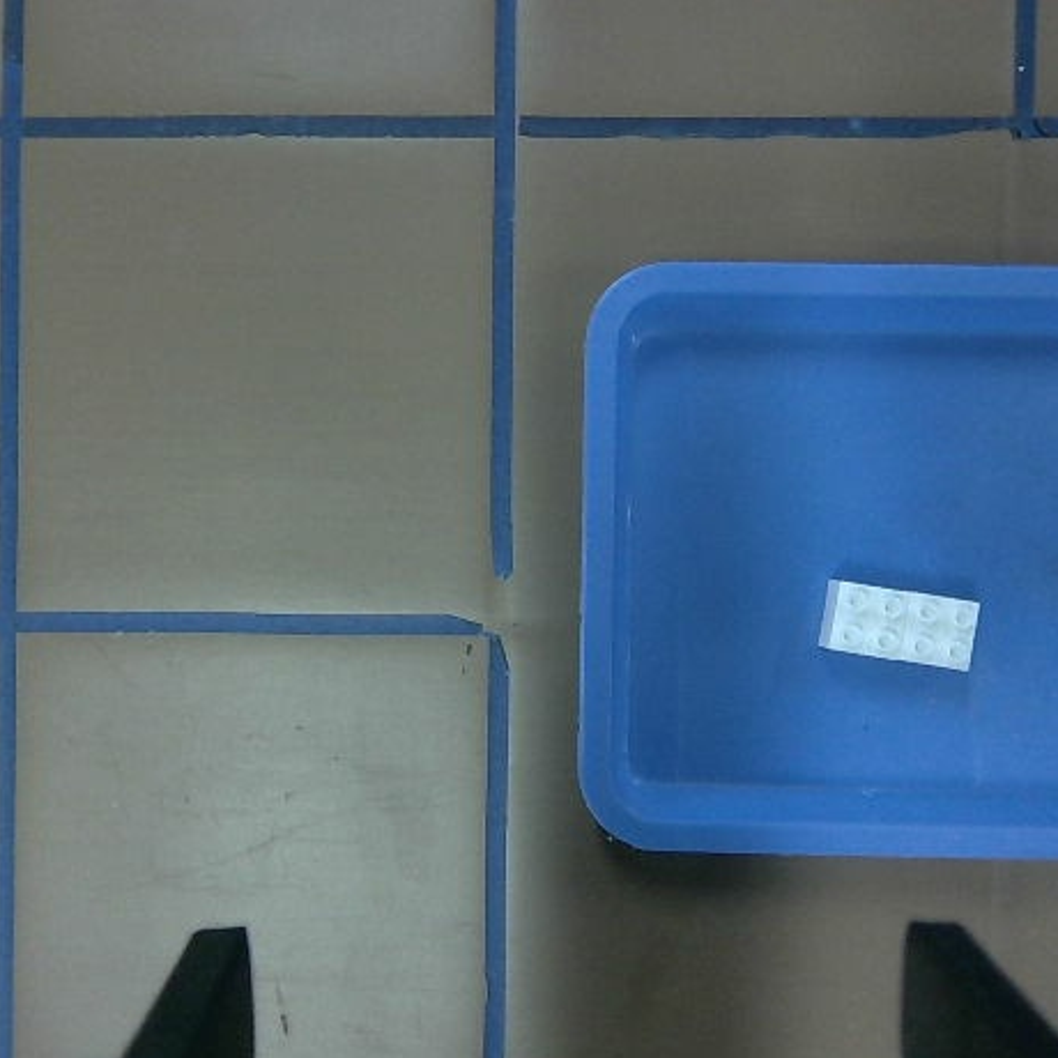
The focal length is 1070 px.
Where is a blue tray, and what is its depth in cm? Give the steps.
Pixel: (1003, 435)
Edges: (904, 854), (910, 267)
Apparent span = sqrt((910 - 904)**2 + (854 - 267)**2) = 587 px
True span ~ 26.2 cm
Depth = focal length * true span / apparent span = 1070 * 26.2 / 587 = 47.8 cm
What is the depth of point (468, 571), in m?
0.51
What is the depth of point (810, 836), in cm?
47.7
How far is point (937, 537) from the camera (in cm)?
50.7
